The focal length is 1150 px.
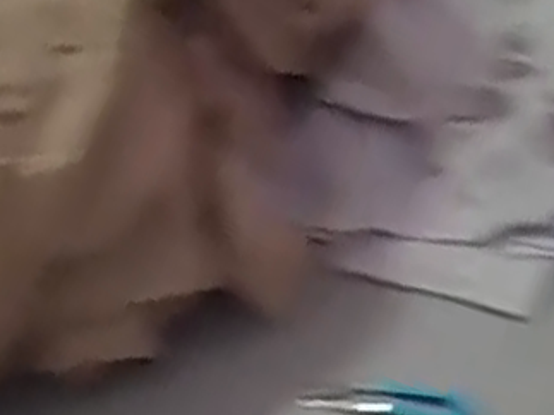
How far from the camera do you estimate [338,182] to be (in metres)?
0.765

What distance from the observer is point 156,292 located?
0.697 m

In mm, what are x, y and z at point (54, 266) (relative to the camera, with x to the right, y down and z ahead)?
(-123, 34, 669)

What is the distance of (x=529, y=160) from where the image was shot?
72.0cm

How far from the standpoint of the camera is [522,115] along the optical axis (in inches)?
28.17

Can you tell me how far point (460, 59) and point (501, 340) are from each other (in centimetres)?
19.3

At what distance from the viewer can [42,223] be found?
653 millimetres

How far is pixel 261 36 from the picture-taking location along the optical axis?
753 mm

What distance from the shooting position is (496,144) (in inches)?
28.89

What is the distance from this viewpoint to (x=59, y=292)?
2.234 feet

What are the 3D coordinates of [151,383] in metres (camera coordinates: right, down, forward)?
(-0.075, 0.108, 0.717)

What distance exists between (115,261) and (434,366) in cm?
21.3

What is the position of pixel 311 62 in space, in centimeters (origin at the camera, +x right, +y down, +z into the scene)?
(2.4, -9.7, 78.2)

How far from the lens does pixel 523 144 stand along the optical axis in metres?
0.719

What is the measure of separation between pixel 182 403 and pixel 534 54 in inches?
12.51
